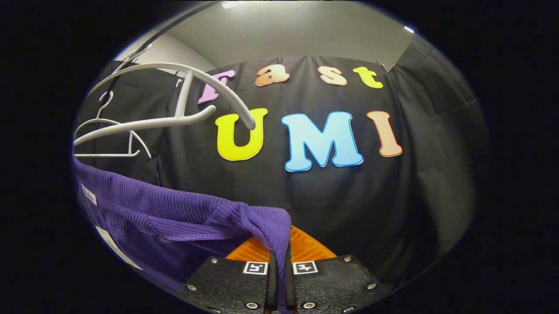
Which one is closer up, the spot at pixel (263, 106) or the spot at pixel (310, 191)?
the spot at pixel (310, 191)
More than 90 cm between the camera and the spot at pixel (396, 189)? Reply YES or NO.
NO
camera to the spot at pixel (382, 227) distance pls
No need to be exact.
around 52 cm
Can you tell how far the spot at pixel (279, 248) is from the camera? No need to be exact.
around 9 cm
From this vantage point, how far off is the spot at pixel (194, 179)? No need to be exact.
around 68 cm
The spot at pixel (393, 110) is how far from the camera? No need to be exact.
around 59 cm
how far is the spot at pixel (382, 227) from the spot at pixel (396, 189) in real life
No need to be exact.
around 24 cm
